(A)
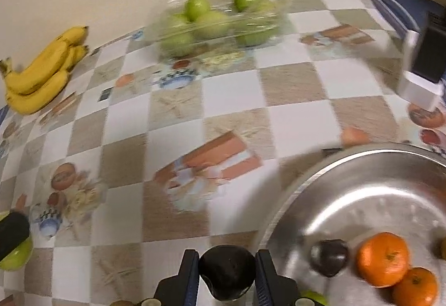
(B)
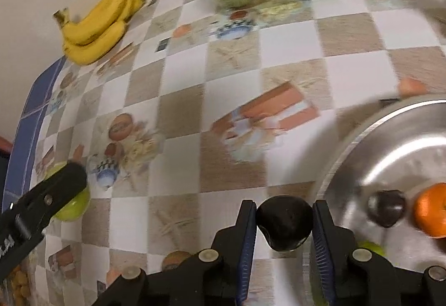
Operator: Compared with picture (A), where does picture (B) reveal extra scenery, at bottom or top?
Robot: bottom
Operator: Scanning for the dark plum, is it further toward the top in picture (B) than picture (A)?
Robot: yes
